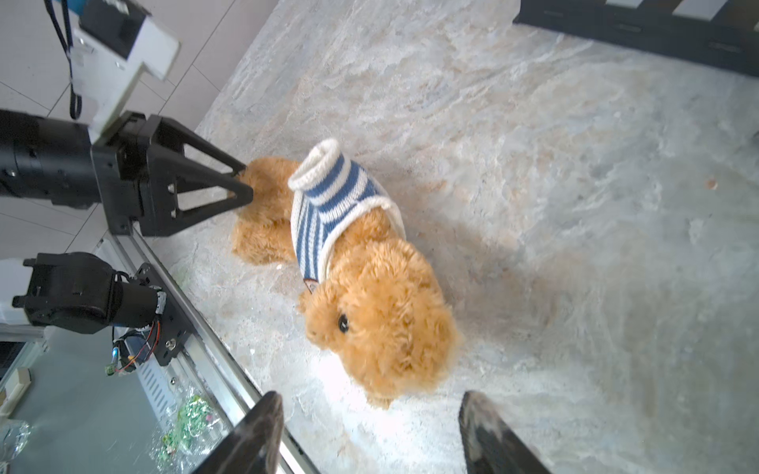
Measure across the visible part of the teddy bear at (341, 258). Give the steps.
True size ~ 25.9 cm
Edges: (255, 160), (444, 376)
Size in pixels = sqrt((444 - 255)**2 + (376 - 160)**2) = 287 px
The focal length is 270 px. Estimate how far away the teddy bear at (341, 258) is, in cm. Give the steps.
Depth = focal length * true size / size in pixels = 270 * 25.9 / 287 = 24.4 cm
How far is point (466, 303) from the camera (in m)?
0.27
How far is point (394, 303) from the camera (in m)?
0.18
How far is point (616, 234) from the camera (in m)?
0.24
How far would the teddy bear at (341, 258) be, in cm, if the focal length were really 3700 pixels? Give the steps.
Depth = focal length * true size / size in pixels = 3700 * 25.9 / 287 = 333.9 cm
